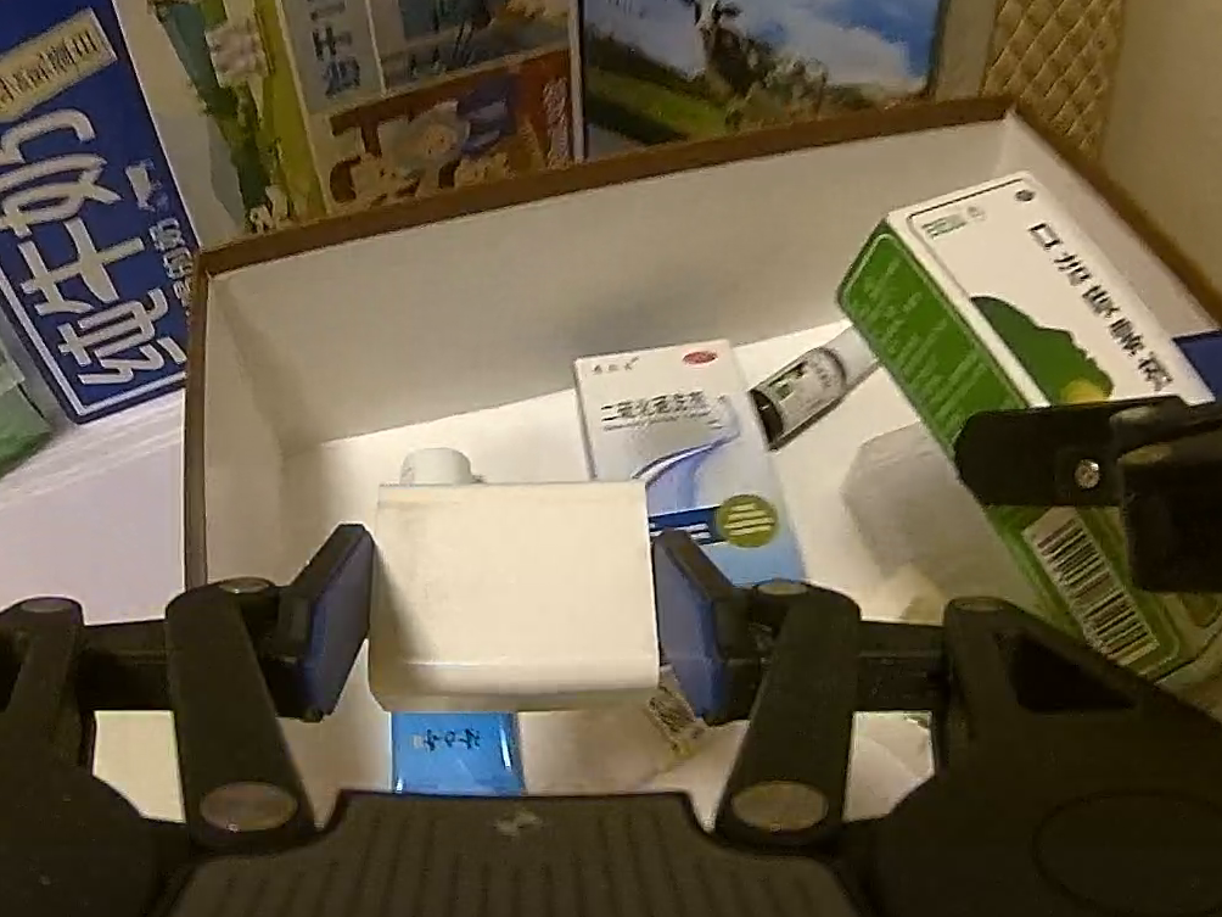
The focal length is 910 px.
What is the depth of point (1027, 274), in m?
0.178
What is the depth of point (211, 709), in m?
0.074
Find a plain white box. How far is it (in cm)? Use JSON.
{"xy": [515, 588], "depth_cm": 14.9}
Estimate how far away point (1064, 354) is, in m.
0.165
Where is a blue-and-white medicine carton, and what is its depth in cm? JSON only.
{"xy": [685, 430], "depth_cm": 32.8}
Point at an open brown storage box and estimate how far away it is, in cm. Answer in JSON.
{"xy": [418, 235], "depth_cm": 32.2}
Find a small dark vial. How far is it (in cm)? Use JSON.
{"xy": [807, 381], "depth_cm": 36.2}
